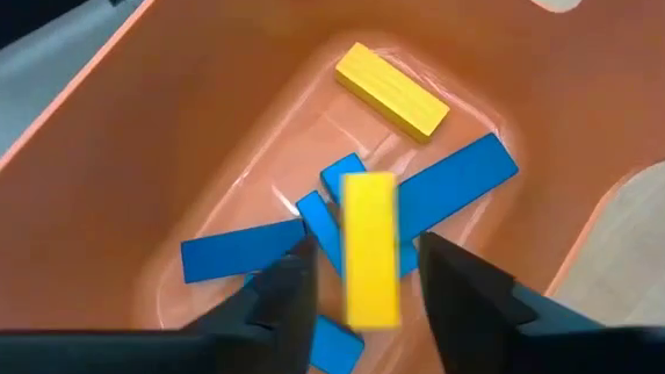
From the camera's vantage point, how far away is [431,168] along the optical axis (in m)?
0.210

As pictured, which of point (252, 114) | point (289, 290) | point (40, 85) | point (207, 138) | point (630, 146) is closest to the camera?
point (289, 290)

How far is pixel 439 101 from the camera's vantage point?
0.230 m

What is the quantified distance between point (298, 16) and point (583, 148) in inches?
6.32

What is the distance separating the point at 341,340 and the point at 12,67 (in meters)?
1.402

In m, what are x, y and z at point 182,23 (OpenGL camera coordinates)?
(-0.056, 0.061, -0.141)

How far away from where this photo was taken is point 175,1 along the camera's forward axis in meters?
0.133

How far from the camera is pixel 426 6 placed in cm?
20.9

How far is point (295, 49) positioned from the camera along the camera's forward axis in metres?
0.219

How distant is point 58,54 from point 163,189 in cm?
126.2

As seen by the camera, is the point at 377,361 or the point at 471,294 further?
the point at 377,361

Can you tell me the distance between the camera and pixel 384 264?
0.570 feet

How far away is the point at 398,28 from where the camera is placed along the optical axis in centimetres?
23.2

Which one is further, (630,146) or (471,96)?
(471,96)

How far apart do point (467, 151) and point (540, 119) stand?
4.5cm

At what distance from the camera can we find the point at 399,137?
0.238 metres

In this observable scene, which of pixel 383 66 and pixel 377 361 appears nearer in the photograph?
pixel 377 361

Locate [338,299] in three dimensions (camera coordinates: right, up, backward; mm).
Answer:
(3, -65, -219)

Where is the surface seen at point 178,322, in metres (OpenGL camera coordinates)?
(-0.090, -0.079, -0.216)

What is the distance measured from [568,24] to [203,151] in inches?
7.35

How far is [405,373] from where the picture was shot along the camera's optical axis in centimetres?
21.0

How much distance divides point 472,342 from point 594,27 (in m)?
0.158

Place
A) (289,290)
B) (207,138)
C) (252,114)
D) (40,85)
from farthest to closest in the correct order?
(40,85), (252,114), (207,138), (289,290)
